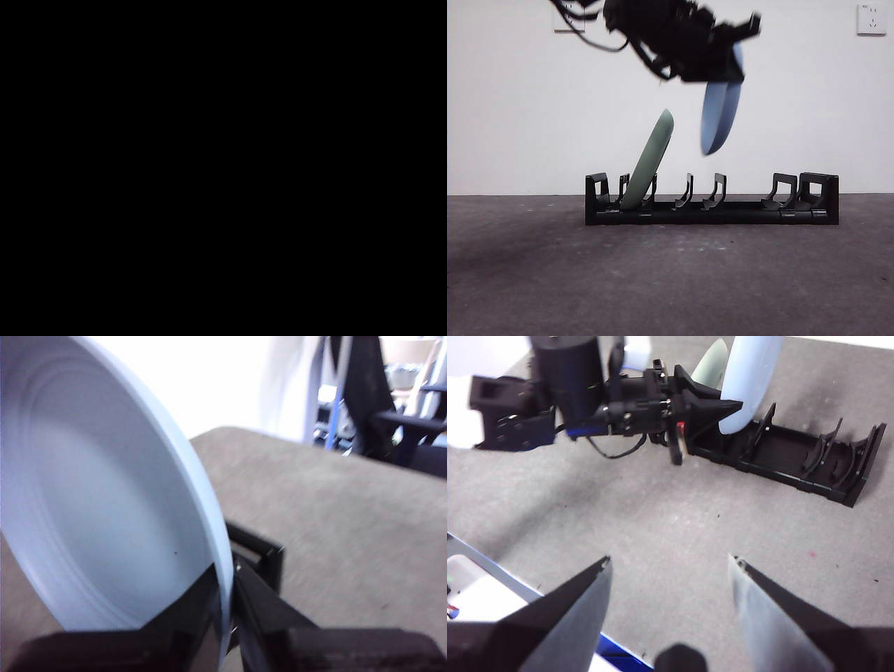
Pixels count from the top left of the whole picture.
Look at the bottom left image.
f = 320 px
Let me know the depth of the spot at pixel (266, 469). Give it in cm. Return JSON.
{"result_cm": 66.6}

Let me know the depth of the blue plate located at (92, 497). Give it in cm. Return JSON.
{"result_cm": 16.3}

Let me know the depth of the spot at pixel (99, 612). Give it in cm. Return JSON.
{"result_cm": 19.0}

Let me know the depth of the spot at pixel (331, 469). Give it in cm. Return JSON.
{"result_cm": 66.2}

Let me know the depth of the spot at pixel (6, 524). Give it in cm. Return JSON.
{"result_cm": 19.2}

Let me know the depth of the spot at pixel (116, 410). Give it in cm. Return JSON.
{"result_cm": 12.7}

